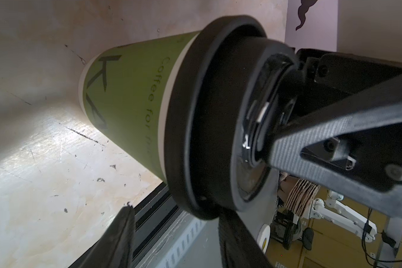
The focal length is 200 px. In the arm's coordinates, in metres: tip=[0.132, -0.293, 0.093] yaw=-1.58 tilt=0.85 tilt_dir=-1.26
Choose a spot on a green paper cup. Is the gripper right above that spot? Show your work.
Green paper cup: at (132, 101)
Where the gripper would land: (84, 155)
Error right in the picture ≈ -0.004 m
Error up in the picture ≈ 0.052 m
Picture right, in the arm's axes = (cos(yaw), sin(yaw)) = (cos(-1.58), sin(-1.58)) = (-0.009, -1.000)
Picture up, in the arm's axes = (-sin(yaw), cos(yaw)) = (1.000, -0.009)
Move = error right · picture right + error up · picture up = -0.004 · (-0.009, -1.000) + 0.052 · (1.000, -0.009) = (0.052, 0.004) m
Goal = tip + move = (0.132, -0.293) + (0.052, 0.004) = (0.184, -0.289) m
Distance to move = √(0.052² + 0.004²) = 0.052 m
Lined up (within 0.02 m)? 0.052 ≥ 0.02, so no
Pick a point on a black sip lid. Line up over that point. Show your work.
Black sip lid: at (207, 119)
Where the gripper would land: (84, 155)
Error right in the picture ≈ 0.001 m
Error up in the picture ≈ 0.050 m
Picture right, in the arm's axes = (cos(yaw), sin(yaw)) = (cos(-1.58), sin(-1.58)) = (-0.009, -1.000)
Picture up, in the arm's axes = (-sin(yaw), cos(yaw)) = (1.000, -0.009)
Move = error right · picture right + error up · picture up = 0.001 · (-0.009, -1.000) + 0.050 · (1.000, -0.009) = (0.050, -0.001) m
Goal = tip + move = (0.132, -0.293) + (0.050, -0.001) = (0.182, -0.294) m
Distance to move = √(0.050² + (-0.001)²) = 0.050 m
Lined up before moving (within 0.02 m)? 0.050 ≥ 0.02, so no
